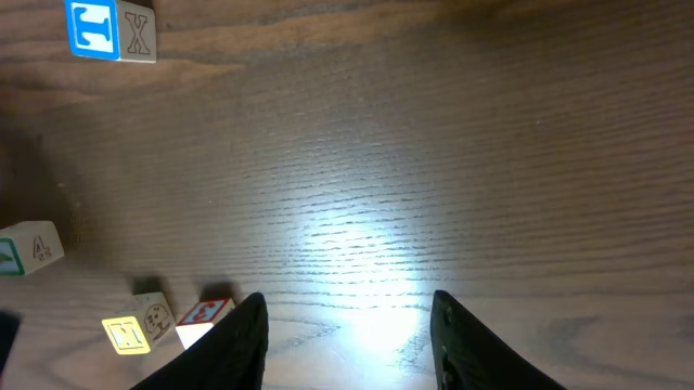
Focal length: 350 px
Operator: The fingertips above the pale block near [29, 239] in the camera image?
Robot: No.
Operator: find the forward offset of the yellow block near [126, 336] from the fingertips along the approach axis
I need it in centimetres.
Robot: About 11.0 centimetres, forward only.
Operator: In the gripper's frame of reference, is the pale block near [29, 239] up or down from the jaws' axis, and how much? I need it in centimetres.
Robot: The up/down offset of the pale block near [29, 239] from the tool axis, in the tool frame, is 6.3 centimetres down.
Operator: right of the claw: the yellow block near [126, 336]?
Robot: No
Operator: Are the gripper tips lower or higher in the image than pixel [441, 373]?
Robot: In the image, the gripper tips appear higher than pixel [441, 373].
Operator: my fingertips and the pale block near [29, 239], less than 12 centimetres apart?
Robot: No
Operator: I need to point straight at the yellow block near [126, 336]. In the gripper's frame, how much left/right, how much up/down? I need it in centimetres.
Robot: Move 15.5 centimetres to the left and 12.4 centimetres down.
